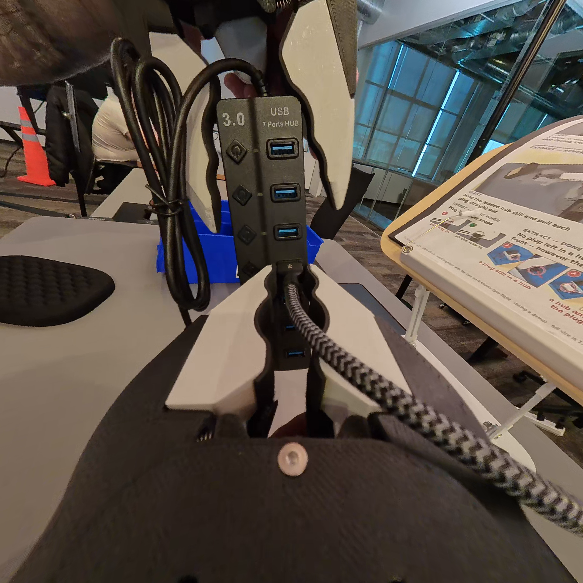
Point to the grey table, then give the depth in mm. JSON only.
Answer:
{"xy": [79, 378], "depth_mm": 263}

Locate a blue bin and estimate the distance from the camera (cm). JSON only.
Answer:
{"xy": [221, 258], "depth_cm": 42.8}

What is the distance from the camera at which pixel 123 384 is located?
26.8 centimetres

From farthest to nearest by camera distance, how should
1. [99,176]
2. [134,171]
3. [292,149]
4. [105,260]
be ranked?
[99,176] → [134,171] → [105,260] → [292,149]

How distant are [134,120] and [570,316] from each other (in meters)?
0.31

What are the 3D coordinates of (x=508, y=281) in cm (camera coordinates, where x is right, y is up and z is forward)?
(20.3, 1.0, 22.9)

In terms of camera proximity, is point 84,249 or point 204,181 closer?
point 204,181

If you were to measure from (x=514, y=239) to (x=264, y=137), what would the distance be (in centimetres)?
27.4

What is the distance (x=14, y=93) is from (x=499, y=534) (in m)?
5.71

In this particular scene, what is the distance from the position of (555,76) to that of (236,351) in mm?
5144

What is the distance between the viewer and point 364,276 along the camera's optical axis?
0.63 metres

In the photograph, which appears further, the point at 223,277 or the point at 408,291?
the point at 408,291

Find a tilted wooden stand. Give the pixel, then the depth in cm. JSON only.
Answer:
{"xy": [401, 234], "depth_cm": 32.9}

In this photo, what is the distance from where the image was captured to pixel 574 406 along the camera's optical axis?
1.28 meters

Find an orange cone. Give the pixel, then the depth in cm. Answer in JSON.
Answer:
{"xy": [31, 151], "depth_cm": 256.4}

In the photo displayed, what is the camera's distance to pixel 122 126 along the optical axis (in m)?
1.72

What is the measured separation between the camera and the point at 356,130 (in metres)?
4.93

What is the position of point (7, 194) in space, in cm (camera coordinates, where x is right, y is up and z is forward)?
(-273.6, 93.2, 235.8)

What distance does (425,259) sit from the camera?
0.27 metres

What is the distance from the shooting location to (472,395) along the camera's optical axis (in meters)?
0.36

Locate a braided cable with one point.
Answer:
(363, 372)

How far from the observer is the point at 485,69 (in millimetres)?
4175
